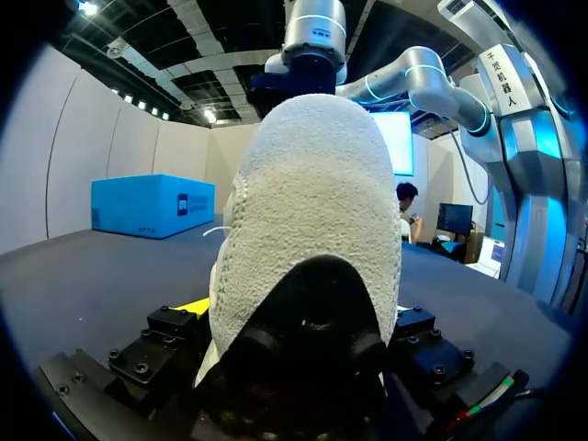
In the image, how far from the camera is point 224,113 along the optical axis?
15.490 feet

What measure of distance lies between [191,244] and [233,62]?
4593 millimetres

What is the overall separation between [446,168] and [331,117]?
3191mm

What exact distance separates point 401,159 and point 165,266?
1856mm

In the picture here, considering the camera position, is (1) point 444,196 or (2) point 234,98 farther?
(2) point 234,98

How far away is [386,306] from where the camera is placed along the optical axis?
0.184 ft

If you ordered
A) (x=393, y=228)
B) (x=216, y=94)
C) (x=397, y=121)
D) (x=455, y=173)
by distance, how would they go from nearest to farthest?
(x=393, y=228) < (x=397, y=121) < (x=455, y=173) < (x=216, y=94)

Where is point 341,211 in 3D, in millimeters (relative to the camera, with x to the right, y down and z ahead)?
(15, -4, 60)

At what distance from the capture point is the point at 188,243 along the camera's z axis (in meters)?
0.347

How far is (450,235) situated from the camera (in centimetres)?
194.4

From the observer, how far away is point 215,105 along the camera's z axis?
14.638 feet

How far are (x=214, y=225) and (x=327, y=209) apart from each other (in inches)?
23.62

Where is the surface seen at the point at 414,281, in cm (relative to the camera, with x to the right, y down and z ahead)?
(17.1, 7.9, 22.5)

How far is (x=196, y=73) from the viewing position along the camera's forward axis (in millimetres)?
3054

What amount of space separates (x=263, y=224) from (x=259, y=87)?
21.2 centimetres

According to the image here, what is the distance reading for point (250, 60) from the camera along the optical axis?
9.996 feet

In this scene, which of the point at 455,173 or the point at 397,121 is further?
the point at 455,173

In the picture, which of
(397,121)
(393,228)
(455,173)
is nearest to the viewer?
(393,228)

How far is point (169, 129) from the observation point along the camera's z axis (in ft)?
6.524

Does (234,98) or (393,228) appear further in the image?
(234,98)

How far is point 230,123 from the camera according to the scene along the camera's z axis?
483.9cm

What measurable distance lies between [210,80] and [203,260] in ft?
17.033

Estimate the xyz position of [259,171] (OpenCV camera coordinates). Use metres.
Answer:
(-0.011, -0.018, 0.063)
